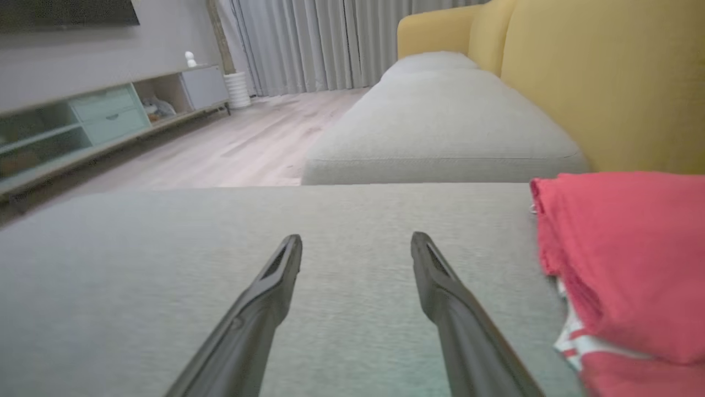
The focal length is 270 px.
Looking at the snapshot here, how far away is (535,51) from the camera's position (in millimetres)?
804

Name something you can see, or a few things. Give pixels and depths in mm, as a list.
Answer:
- low cabinet [110, 116]: 1719 mm
- garment [628, 264]: 147 mm

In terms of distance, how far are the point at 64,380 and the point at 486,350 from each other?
0.792 ft

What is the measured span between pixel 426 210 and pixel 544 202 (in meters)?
0.100

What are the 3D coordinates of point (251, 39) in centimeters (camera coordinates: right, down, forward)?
(-127.5, -226.4, 335.4)

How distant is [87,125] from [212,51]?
187.0 centimetres

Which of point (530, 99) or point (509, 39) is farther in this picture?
point (509, 39)

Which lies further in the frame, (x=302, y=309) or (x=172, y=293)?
(x=172, y=293)

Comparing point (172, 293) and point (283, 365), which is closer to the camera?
point (283, 365)

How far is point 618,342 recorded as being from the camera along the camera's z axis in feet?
0.397

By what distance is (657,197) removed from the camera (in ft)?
0.559

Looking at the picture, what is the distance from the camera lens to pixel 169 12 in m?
2.418

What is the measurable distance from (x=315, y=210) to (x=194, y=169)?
5.197 feet

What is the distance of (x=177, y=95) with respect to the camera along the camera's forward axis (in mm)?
2319

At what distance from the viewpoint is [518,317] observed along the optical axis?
6.23 inches

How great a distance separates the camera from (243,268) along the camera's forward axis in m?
0.221

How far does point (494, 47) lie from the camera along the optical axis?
128.5 cm

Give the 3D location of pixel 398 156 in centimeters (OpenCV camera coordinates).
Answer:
(8.6, -12.0, 51.4)
